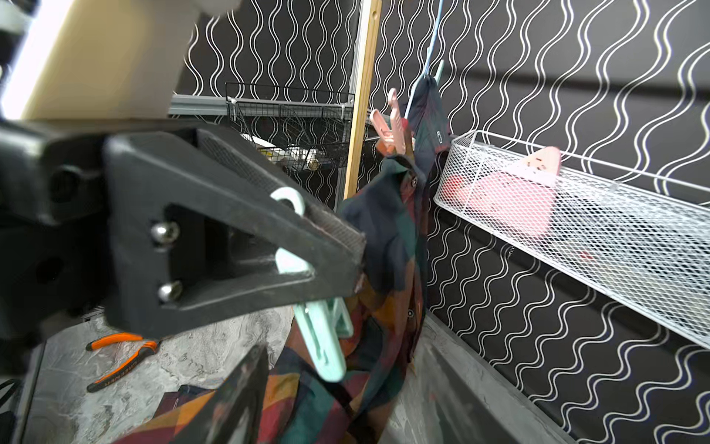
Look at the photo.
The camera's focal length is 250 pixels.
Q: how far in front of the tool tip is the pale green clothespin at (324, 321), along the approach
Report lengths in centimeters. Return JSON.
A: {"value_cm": 0.9}
